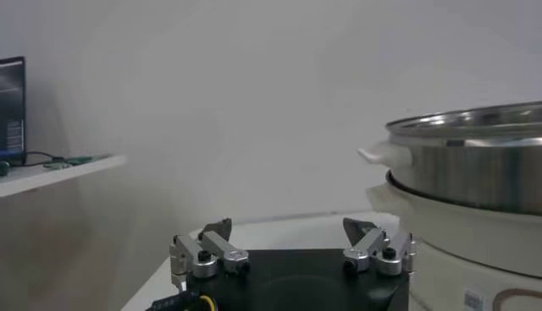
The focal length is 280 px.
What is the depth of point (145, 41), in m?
0.667
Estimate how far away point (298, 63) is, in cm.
63.2
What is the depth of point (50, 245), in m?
0.779
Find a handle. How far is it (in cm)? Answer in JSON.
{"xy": [390, 155], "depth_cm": 31.1}
